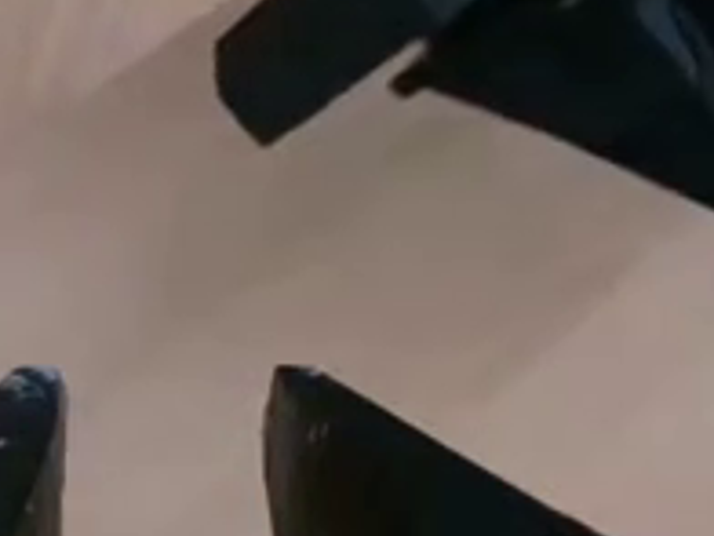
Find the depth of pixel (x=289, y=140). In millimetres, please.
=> 323mm or so.
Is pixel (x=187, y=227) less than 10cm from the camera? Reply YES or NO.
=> NO
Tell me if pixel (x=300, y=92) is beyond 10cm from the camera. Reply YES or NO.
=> YES
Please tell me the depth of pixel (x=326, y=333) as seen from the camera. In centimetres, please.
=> I'd say 30.4cm.
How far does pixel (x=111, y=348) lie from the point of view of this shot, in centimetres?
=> Looks like 28.4cm.
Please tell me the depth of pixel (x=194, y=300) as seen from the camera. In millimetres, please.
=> The depth is 296mm.
